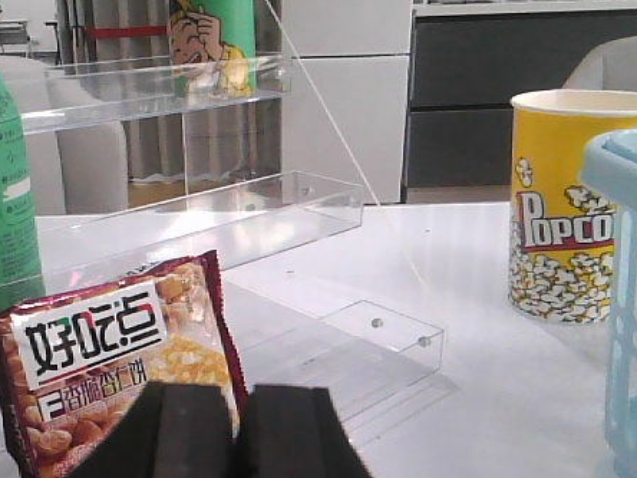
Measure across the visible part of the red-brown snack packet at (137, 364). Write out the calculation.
Actual size ≈ 13.4 cm
Opposite edges: (2, 409), (228, 335)
Size in the image = √((228 − 2)² + (409 − 335)²) = 238 px
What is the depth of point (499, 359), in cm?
53.6
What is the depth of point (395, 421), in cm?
46.5
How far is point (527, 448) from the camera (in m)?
0.432
